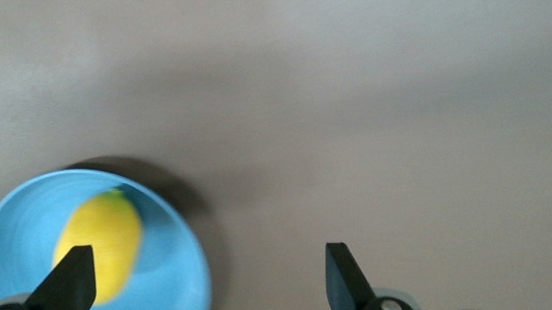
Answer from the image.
What's the distance between the gripper's fingertips and the lemon? Roughly is fine. Tell me briefly.
Answer:
Distance from the fingertips to the lemon: 16 cm.
What's the distance between the gripper's fingertips and the blue plate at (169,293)? Roughly is fine. Tell me briefly.
Answer:
Distance from the fingertips to the blue plate: 22 cm.
